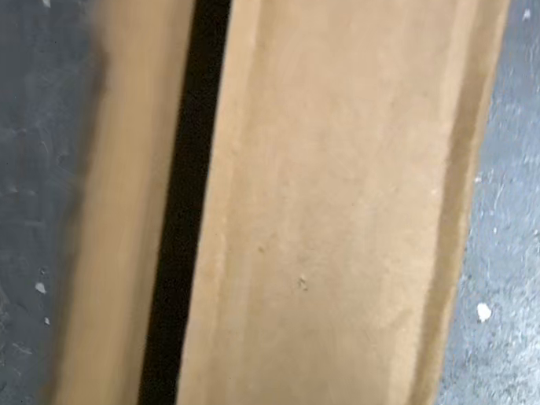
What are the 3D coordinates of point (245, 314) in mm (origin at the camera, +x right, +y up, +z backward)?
(-5, -18, -90)

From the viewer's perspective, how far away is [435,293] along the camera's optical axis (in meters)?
0.094

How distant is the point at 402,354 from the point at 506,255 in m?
0.180

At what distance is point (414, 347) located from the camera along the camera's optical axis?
0.094m

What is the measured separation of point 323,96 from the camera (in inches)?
3.47

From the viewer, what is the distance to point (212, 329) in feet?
0.292

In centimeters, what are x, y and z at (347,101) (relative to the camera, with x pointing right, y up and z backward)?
(1.2, 1.5, -8.9)

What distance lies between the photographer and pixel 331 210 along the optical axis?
0.297ft

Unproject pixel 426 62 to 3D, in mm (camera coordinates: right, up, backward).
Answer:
(25, 21, -90)

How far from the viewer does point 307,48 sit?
3.41 inches

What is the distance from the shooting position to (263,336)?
9.0 centimetres

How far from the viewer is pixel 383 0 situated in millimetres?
88

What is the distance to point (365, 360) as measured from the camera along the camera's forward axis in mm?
93

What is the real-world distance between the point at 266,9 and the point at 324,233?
0.035 meters

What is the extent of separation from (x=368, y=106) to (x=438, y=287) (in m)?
0.032

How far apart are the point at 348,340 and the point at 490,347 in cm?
18.9
